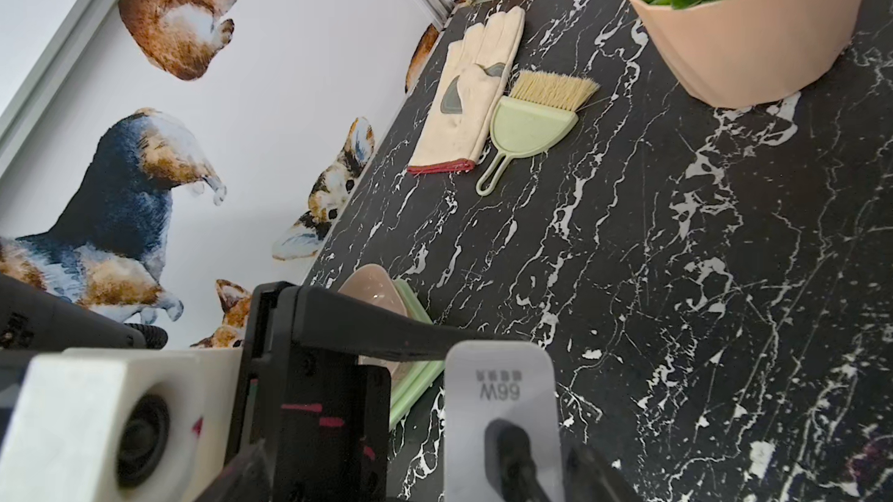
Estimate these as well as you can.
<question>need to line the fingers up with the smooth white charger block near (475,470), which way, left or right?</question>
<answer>Right.</answer>
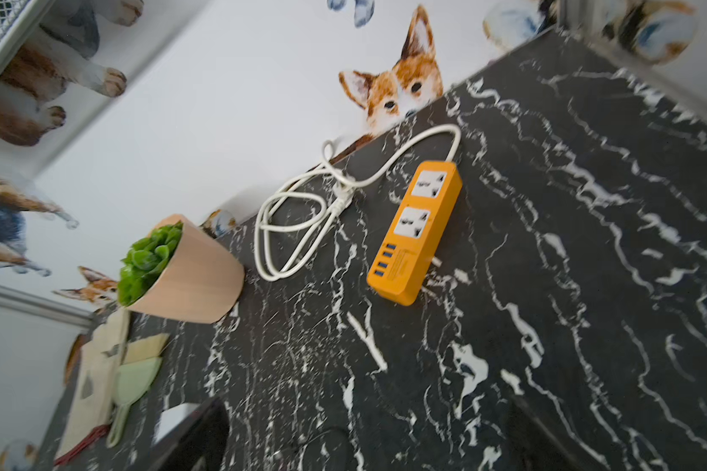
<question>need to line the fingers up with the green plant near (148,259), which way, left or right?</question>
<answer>Left.</answer>
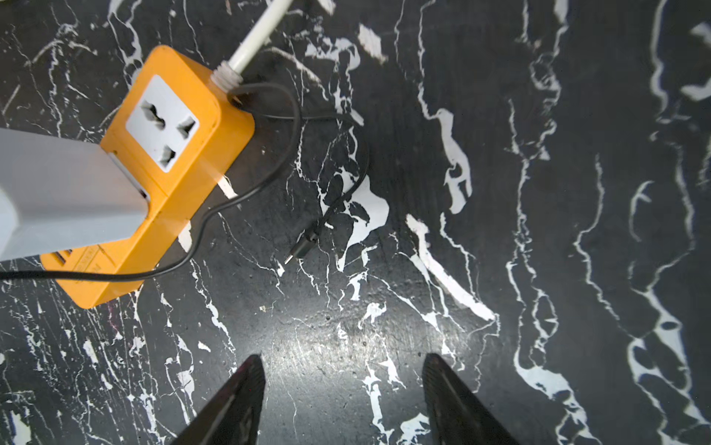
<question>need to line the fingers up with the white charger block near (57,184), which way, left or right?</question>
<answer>Left.</answer>
